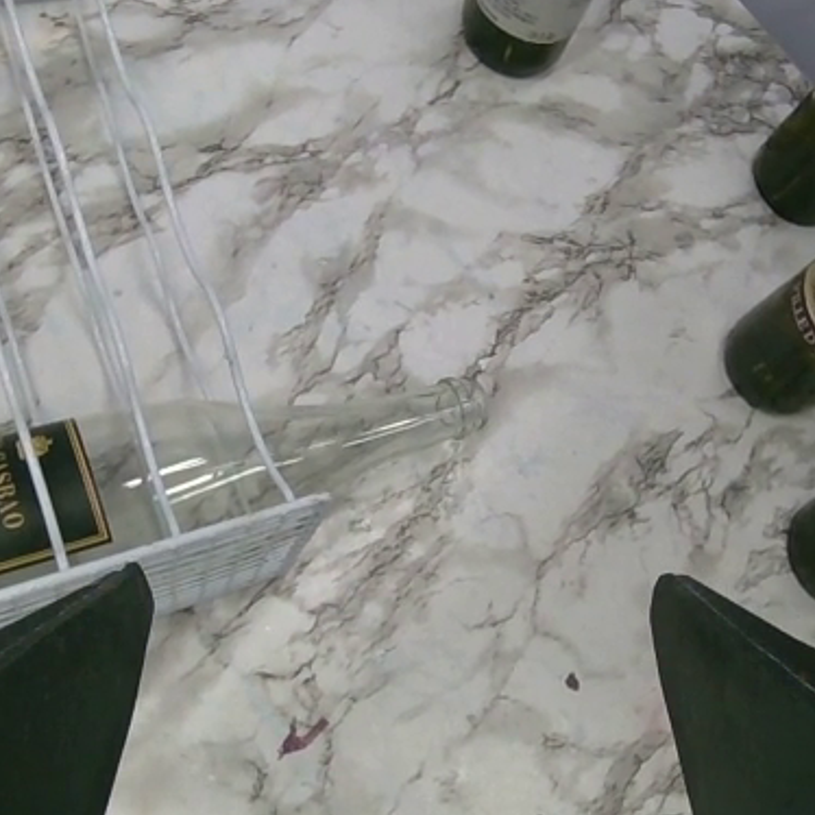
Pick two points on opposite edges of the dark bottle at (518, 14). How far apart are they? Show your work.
Physical size ~ 7.7 cm
Opposite edges: (463, 14), (582, 14)
Size in the image = 582 - 463 = 119 px
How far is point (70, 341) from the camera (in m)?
0.439
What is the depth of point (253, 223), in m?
0.486
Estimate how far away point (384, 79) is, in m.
0.539
